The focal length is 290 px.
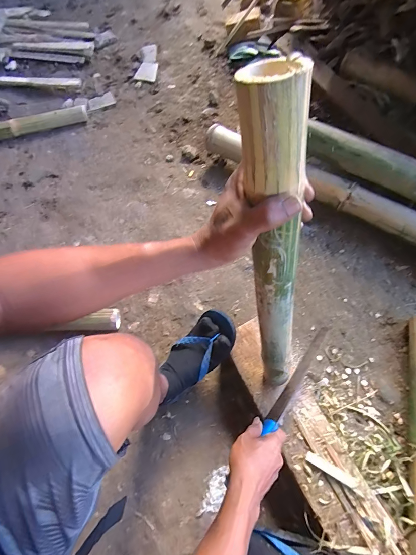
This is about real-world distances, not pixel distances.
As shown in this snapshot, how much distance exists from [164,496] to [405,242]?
0.842 metres

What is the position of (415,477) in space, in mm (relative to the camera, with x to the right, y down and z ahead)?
(395, 381, 550)

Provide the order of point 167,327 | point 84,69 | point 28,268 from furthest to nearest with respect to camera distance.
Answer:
1. point 84,69
2. point 167,327
3. point 28,268

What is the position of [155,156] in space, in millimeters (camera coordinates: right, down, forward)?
(-178, -410, 981)

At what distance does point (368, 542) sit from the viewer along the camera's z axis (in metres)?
0.467

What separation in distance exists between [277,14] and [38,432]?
1.523 meters

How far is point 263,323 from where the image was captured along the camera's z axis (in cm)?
41.7

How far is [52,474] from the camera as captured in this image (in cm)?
21.1

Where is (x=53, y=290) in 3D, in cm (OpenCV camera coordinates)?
(-15.4, 1.3, 28.8)

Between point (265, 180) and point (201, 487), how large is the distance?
627 millimetres

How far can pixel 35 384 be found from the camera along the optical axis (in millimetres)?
213

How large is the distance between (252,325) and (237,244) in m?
0.375

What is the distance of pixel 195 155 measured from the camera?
0.984 m

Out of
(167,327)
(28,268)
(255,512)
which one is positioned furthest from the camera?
(167,327)

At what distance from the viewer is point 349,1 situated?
85.6cm

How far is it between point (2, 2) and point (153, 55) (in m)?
0.721

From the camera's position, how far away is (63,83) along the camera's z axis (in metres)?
1.145

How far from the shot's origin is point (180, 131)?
1.052m

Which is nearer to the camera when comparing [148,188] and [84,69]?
[148,188]

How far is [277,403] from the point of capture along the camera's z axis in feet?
1.780

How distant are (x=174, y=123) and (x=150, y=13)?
0.898 metres

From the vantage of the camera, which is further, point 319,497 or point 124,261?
point 319,497

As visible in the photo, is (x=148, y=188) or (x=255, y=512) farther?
(x=148, y=188)
